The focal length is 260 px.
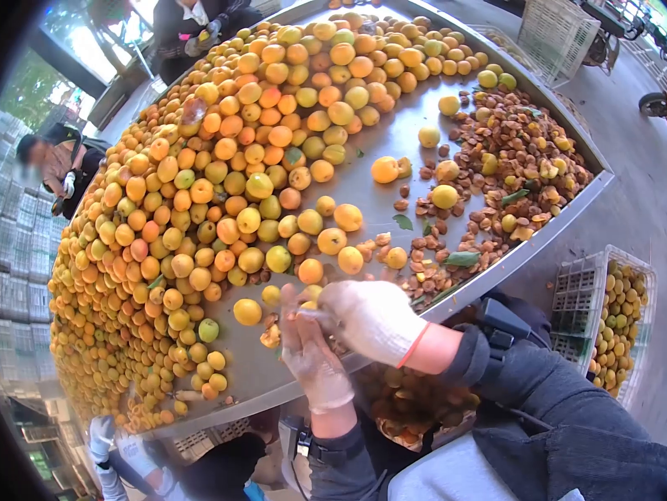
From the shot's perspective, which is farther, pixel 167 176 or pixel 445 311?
pixel 167 176

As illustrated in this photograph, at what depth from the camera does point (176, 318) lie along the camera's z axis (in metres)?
0.42

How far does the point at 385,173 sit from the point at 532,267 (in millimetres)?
714

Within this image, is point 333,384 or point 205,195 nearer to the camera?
point 333,384

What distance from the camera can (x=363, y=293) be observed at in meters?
0.26

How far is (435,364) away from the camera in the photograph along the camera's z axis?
23.7cm

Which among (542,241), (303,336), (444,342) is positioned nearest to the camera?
(444,342)

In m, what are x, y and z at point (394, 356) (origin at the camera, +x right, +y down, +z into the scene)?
(0.061, 0.109, 0.244)

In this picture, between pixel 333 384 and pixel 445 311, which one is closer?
pixel 333 384

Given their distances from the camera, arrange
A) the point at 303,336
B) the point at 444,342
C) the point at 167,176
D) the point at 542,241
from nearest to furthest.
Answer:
the point at 444,342
the point at 303,336
the point at 542,241
the point at 167,176

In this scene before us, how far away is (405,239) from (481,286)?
14.8 centimetres

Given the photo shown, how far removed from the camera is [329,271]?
433mm

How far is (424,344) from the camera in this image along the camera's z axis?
0.803 ft

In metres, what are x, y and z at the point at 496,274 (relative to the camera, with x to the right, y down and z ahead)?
(0.237, 0.035, 0.320)

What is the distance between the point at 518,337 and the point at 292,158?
46.2 cm

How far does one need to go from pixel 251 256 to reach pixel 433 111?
0.49 m

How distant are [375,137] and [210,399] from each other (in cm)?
64.9

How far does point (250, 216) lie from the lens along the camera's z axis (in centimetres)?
42.1

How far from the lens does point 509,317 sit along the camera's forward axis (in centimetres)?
23.6

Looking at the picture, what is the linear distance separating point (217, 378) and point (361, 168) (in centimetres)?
49.6

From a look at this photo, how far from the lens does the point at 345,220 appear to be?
0.41m

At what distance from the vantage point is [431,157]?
42.9cm

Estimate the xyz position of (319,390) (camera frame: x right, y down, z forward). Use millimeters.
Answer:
(-18, 152, 251)
